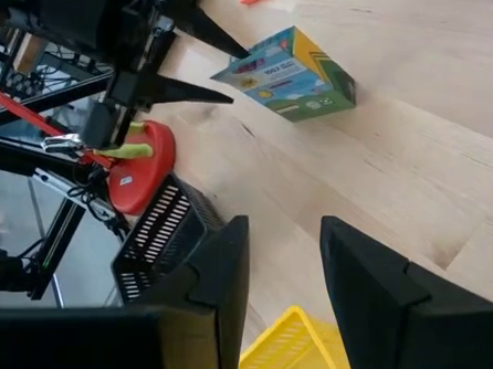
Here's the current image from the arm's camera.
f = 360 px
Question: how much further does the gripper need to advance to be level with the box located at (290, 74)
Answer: 0.200 metres

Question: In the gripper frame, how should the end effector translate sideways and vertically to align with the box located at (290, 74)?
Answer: 0.016 metres to the right, 0.028 metres up

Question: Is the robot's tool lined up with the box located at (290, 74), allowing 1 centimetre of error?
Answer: no

